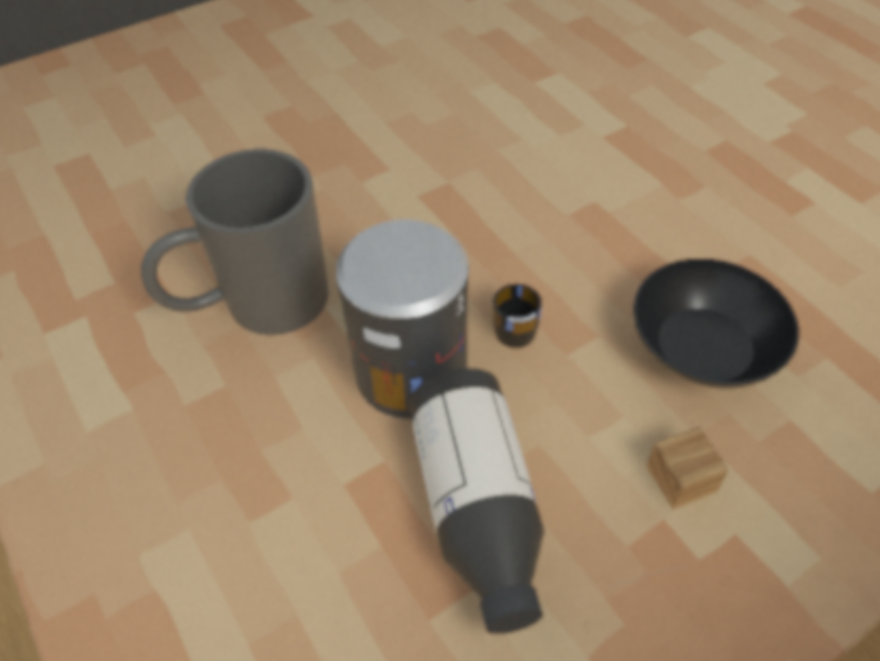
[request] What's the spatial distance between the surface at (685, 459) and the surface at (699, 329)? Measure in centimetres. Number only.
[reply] 12
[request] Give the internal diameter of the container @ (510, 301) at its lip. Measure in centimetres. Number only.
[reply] 3
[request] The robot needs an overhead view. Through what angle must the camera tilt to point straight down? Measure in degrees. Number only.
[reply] 38
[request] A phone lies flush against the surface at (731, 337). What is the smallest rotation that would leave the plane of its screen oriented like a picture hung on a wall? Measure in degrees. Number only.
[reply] 90
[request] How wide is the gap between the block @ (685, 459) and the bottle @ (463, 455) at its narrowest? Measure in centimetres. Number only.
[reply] 8
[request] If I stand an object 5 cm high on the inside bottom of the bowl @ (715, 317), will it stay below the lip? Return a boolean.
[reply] false
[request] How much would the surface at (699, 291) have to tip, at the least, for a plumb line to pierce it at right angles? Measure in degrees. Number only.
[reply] 48
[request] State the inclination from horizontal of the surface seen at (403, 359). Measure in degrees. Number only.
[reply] 90
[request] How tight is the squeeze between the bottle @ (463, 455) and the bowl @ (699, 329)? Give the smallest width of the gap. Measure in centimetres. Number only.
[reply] 10
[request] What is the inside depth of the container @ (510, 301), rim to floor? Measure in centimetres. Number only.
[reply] 3
